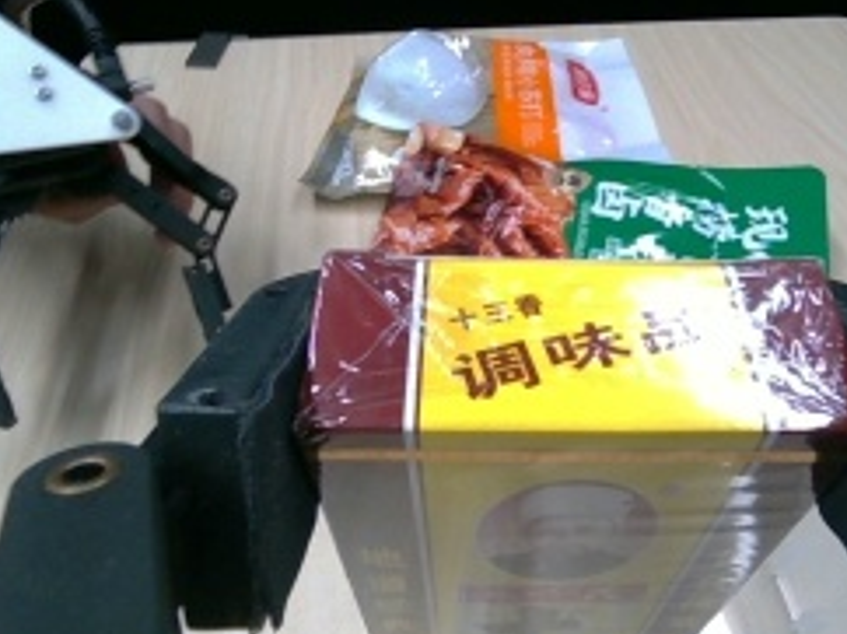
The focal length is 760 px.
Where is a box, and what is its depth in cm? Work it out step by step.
Position in the image: (582, 418)
Edges: (319, 466), (823, 474)
Span in pixels = √((823 − 319)² + (474 − 466)²) = 504 px
True span ≈ 5.2 cm
Depth = focal length × true span / span in pixels = 760 × 5.2 / 504 = 7.8 cm
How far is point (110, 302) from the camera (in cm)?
37.5
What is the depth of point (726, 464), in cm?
7.6
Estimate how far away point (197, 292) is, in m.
0.311
